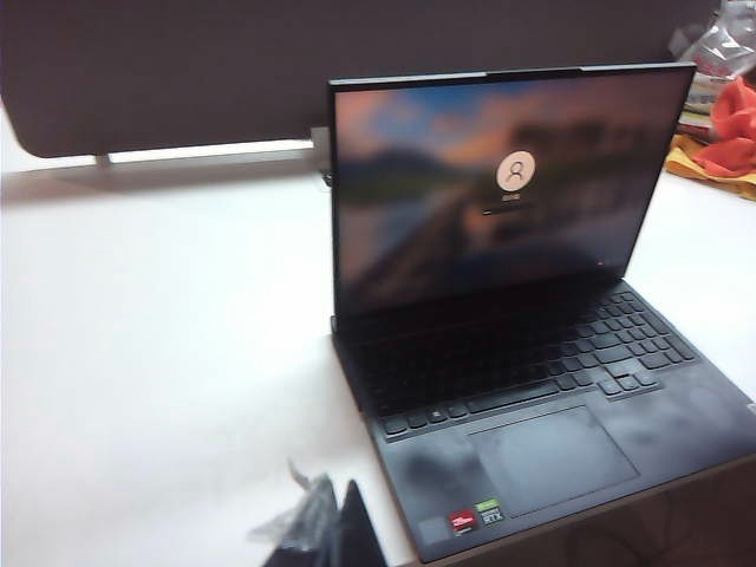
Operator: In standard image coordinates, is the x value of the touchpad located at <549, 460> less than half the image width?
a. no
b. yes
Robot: a.
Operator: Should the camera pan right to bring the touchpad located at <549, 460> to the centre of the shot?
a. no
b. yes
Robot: b.
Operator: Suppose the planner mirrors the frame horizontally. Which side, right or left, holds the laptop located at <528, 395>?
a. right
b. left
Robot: b.
